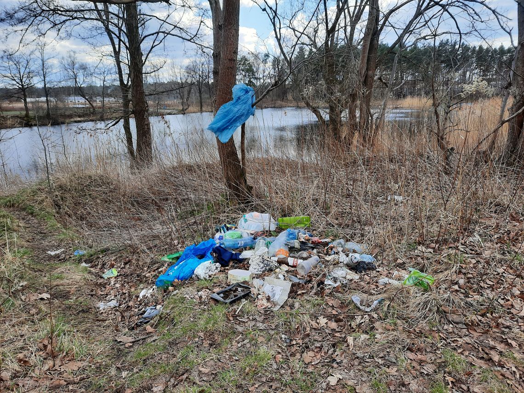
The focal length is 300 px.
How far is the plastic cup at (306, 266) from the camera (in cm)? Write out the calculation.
Opposite edges: (298, 272), (316, 255)
Physical size: about 24.1 cm
Size in the image = sqrt((316 - 298)^2 + (272 - 255)^2) = 25 px
Depth = focal length * physical size / size in the image = 300 * 24.1 / 25 = 289.2 cm
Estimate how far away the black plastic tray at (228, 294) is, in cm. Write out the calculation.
Opposite edges: (216, 300), (249, 286)
Physical size: about 32.6 cm
Size in the image = sqrt((249 - 216)^2 + (300 - 286)^2) = 36 px
Depth = focal length * physical size / size in the image = 300 * 32.6 / 36 = 271.7 cm
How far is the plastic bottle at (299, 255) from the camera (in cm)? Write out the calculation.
Opposite edges: (290, 253), (309, 257)
Physical size: about 20.4 cm
Size in the image = sqrt((309 - 290)^2 + (257 - 253)^2) = 19 px
Depth = focal length * physical size / size in the image = 300 * 20.4 / 19 = 322.1 cm
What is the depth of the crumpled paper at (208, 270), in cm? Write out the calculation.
Opposite edges: (195, 278), (217, 262)
Physical size: about 28.0 cm
Size in the image = sqrt((217 - 195)^2 + (278 - 262)^2) = 27 px
Depth = focal length * physical size / size in the image = 300 * 28.0 / 27 = 311.1 cm
